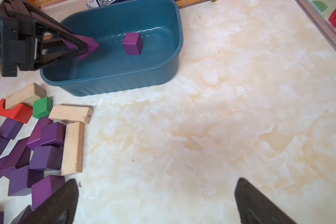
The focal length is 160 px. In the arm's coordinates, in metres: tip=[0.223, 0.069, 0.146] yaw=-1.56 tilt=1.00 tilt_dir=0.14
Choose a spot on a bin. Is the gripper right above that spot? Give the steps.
Bin: at (123, 78)
Going straight down, the gripper lands at: (176, 193)
Error right in the picture ≈ -0.070 m
Error up in the picture ≈ 0.146 m
Picture right, in the arm's axes = (cos(yaw), sin(yaw)) = (cos(-1.56), sin(-1.56)) = (0.011, -1.000)
Picture up, in the arm's axes = (-sin(yaw), cos(yaw)) = (1.000, 0.011)
Move = error right × picture right + error up × picture up = -0.070 × (0.011, -1.000) + 0.146 × (1.000, 0.011) = (0.145, 0.072) m
New position = tip + move = (0.223, 0.069) + (0.145, 0.072) = (0.368, 0.141) m
Distance to move = √(0.145² + 0.072²) = 0.162 m
Lined up (within 0.02 m)? 0.162 ≥ 0.02, so no
